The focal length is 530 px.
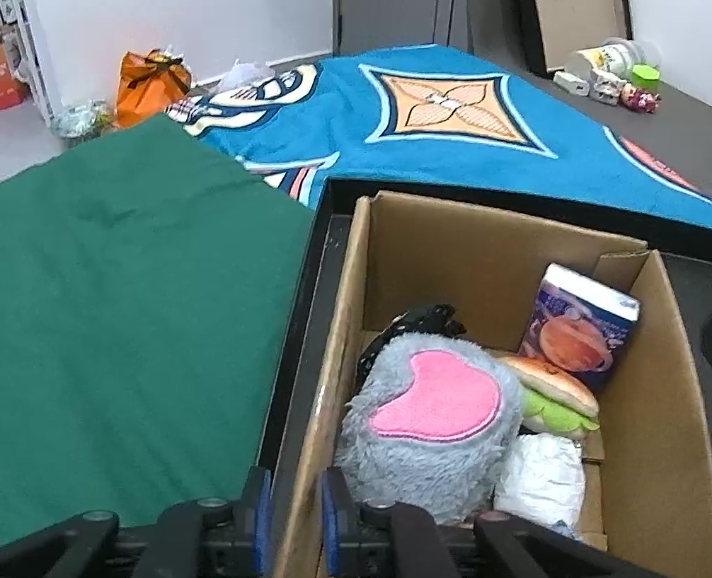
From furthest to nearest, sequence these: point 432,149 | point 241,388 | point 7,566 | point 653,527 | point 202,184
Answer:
point 432,149
point 202,184
point 241,388
point 653,527
point 7,566

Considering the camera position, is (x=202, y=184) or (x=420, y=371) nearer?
(x=420, y=371)

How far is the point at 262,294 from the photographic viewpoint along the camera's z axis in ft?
1.132

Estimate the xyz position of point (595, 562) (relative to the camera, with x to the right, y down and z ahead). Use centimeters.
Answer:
(4.1, 4.3, 7.2)

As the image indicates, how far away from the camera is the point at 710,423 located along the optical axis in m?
0.278

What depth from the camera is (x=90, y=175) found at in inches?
17.59

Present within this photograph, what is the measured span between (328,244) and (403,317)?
0.138 meters

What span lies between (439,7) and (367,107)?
93.8 centimetres

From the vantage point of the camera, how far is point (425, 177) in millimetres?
442

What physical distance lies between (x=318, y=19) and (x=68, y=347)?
62.10 inches

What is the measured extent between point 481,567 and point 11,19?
176.9 cm

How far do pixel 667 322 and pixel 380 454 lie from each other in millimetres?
147

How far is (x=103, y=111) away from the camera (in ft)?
3.907

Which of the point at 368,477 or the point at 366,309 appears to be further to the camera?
the point at 366,309

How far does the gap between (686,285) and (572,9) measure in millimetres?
619

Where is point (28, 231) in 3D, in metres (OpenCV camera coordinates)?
(-0.278, -0.057, 0.388)

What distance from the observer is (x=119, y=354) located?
11.99 inches

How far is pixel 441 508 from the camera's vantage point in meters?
0.182

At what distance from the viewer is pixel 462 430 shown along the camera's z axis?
185 mm

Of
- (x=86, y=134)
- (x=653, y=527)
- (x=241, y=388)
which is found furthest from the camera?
(x=86, y=134)

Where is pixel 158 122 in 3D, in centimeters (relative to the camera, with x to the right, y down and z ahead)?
(-20.4, -18.2, 51.3)

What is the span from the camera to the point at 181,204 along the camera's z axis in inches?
16.29
